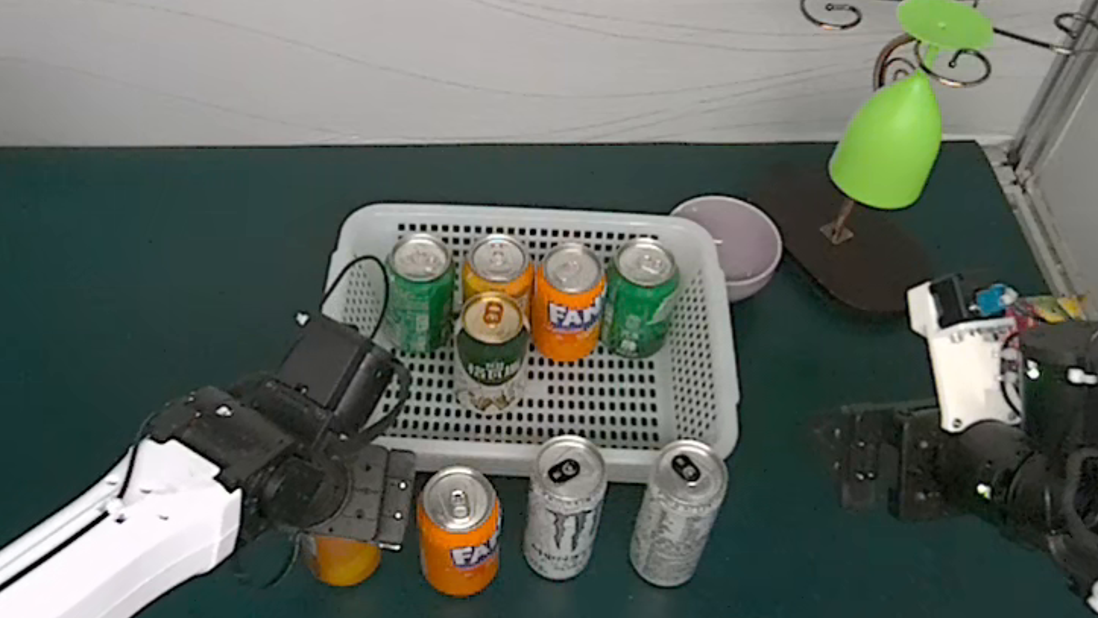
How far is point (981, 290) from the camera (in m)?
0.648
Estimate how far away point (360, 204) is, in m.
1.047
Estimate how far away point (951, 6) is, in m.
0.918
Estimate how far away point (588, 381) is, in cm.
105.5
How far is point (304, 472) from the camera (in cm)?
60.5
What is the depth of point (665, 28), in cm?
120.0
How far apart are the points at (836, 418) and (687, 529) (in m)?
0.200
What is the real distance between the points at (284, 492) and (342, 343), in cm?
10.2
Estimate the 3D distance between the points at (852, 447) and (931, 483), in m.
0.051
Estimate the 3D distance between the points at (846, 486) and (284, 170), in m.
0.751
